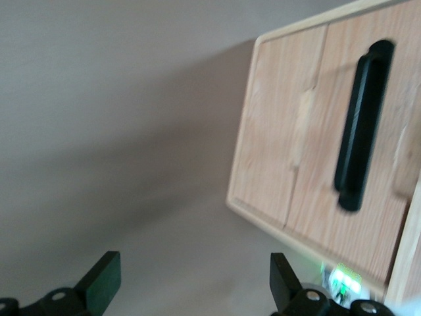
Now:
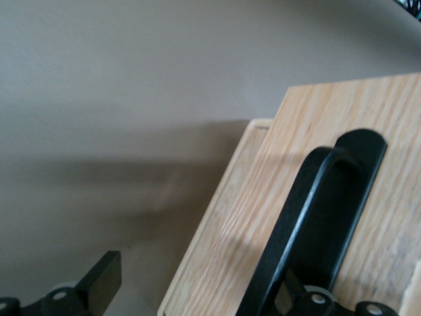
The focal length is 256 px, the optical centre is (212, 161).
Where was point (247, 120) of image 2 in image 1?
[254, 39]
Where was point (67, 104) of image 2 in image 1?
[126, 64]
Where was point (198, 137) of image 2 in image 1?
[220, 64]
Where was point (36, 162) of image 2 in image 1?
[121, 110]
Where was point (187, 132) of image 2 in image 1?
[211, 62]
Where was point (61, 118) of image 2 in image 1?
[125, 75]
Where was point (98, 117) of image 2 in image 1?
[148, 68]
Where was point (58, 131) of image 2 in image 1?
[127, 86]
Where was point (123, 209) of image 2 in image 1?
[184, 130]
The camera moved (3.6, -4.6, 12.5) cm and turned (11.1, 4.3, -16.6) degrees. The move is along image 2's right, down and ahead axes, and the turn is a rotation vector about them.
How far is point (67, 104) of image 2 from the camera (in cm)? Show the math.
Same point in image 1: (126, 64)
Lens distortion: small
Corrected for the turn = (126, 64) rotated by (-11.1, -4.3, 16.6) degrees = (134, 93)
Parallax in x = 134 − 67 = 67 px
Pixels from centre = 134 − 212 = -78 px
Depth = (focal length × move right − pixels from centre × move ahead) ÷ parallax = (256 × 3.6 − (-78) × 12.5) ÷ 67 = (921.6 − (-975)) ÷ 67 = 1896.6 ÷ 67 = 28.3 cm
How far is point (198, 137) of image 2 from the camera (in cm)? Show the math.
Same point in image 1: (220, 64)
Lens distortion: small
Corrected for the turn = (220, 64) rotated by (-11.1, -4.3, 16.6) degrees = (220, 120)
Parallax in x = 220 − 198 = 22 px
Pixels from centre = 220 − 212 = 8 px
Depth = (focal length × move right − pixels from centre × move ahead) ÷ parallax = (256 × 3.6 − 8 × 12.5) ÷ 22 = (921.6 − 100) ÷ 22 = 821.6 ÷ 22 = 37.3 cm
